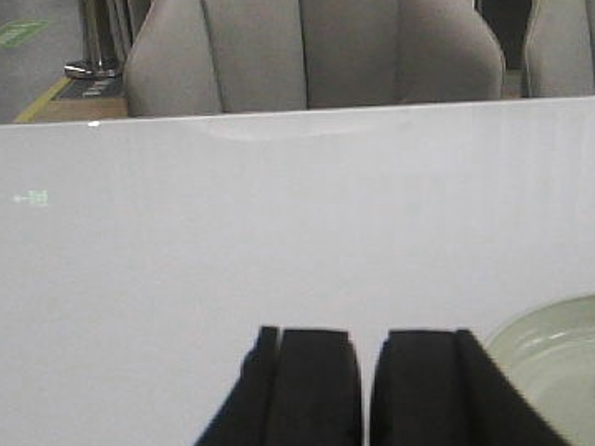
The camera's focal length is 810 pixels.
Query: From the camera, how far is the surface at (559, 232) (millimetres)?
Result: I'd say 572 millimeters.
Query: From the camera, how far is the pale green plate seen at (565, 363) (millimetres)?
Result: I'd say 409 millimeters.
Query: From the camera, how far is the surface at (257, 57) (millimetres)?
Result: I'd say 1104 millimeters.
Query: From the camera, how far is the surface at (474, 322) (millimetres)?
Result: I'd say 475 millimeters.
